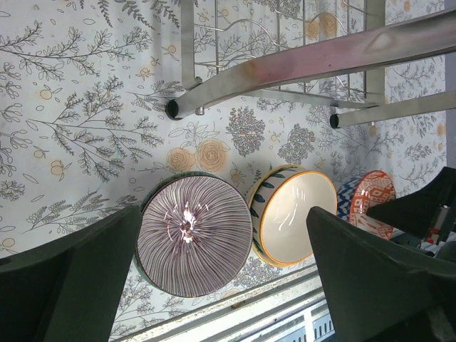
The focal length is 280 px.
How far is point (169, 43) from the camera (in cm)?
30.3
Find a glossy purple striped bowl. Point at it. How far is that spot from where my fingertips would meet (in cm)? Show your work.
Where the fingertips would meet: at (222, 209), depth ≈ 14.9 cm
Glossy purple striped bowl: at (195, 238), depth ≈ 30.0 cm
Forward = object depth − fingertip depth = 30.0 − 14.9 = 15.1 cm
Right of the fingertips ≈ -3.3 cm
Down from the fingertips ≈ 5.0 cm
Straight-line distance = √(forward² + right² + down²) = √(15.1² + (-3.3)² + 5.0²) = 16.2 cm
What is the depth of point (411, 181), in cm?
56.1
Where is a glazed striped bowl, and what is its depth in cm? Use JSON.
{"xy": [286, 196], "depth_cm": 33.4}
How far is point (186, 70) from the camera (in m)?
0.255
